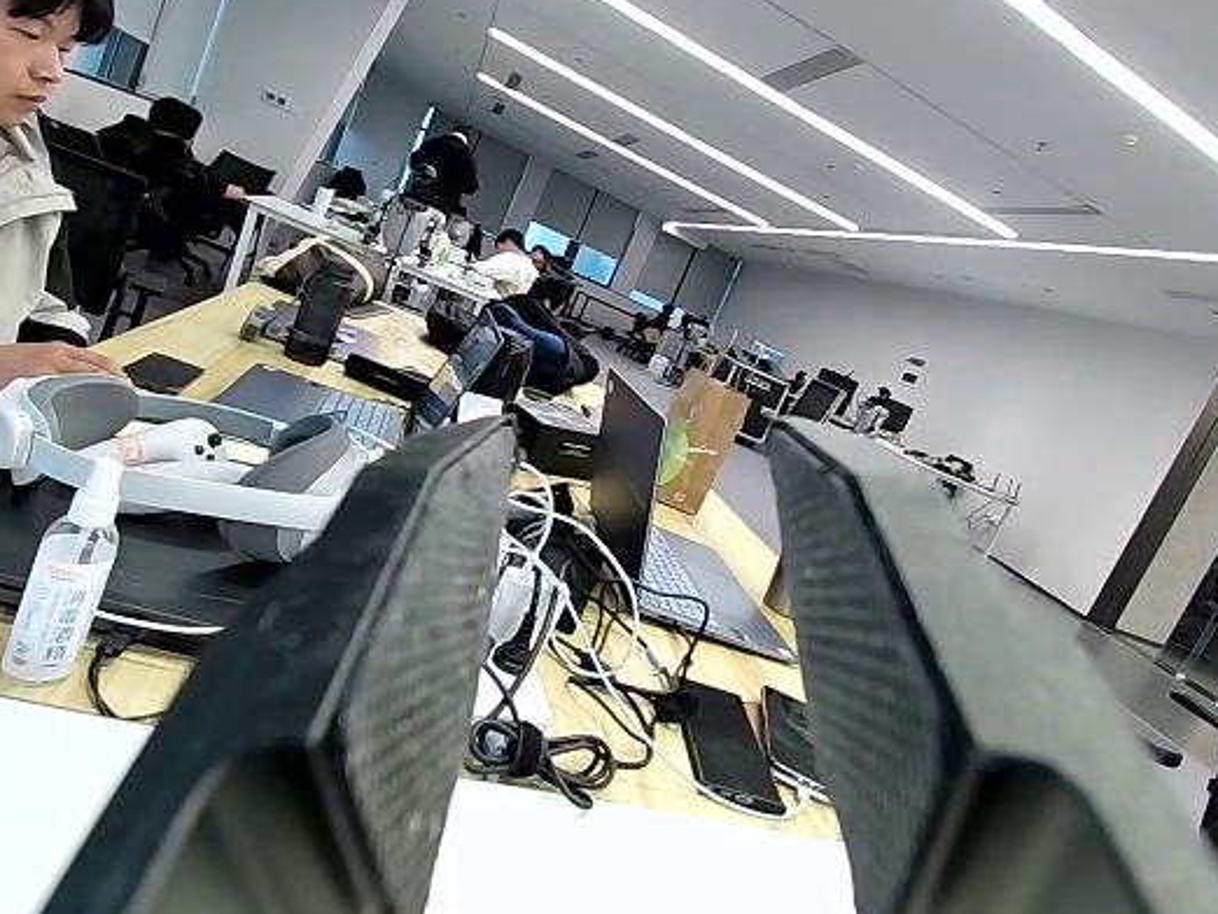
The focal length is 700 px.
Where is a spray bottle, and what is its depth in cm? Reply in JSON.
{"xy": [66, 577], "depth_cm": 41.2}
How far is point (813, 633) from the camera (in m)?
0.08
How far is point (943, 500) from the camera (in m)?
0.07
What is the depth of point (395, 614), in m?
0.06
